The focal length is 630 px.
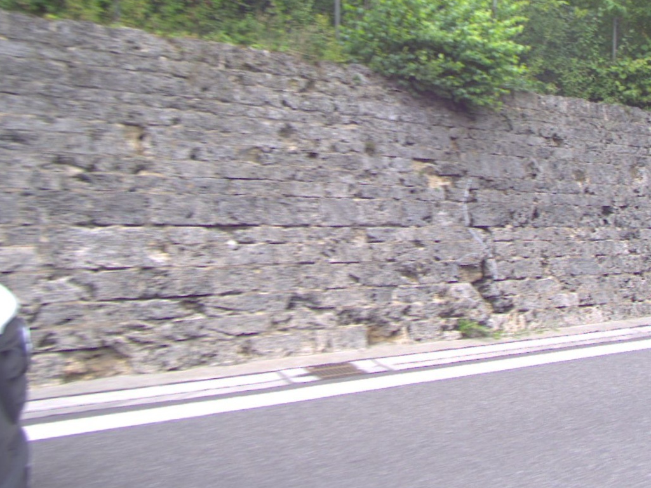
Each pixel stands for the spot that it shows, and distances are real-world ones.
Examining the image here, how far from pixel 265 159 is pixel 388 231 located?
1585 mm

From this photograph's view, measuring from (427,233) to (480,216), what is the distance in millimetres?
870

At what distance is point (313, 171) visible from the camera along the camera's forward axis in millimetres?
6791

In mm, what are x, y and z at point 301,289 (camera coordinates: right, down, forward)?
(-240, 444, 6396)

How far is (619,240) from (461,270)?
3.00 m

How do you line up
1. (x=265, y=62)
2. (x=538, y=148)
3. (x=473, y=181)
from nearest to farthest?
(x=265, y=62) < (x=473, y=181) < (x=538, y=148)

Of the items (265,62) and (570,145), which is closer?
(265,62)

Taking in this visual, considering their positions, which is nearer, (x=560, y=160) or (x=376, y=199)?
(x=376, y=199)

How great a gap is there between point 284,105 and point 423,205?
6.48ft

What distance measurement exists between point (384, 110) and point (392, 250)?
5.37ft

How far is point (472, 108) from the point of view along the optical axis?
26.3 ft

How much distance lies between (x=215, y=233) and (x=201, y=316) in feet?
2.59

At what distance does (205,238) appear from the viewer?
605cm

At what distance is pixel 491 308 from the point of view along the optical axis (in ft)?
24.9

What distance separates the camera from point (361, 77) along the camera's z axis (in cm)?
731

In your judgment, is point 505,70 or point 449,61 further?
point 505,70

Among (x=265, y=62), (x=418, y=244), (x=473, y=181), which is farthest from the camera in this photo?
(x=473, y=181)

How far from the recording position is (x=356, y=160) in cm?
703

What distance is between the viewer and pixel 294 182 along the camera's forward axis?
261 inches

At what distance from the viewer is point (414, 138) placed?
748cm

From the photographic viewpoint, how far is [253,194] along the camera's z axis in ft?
21.0

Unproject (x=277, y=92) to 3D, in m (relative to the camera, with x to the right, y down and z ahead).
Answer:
(-0.52, -1.57, 6.76)

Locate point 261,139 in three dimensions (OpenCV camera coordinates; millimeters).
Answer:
(-667, -1047, 6561)
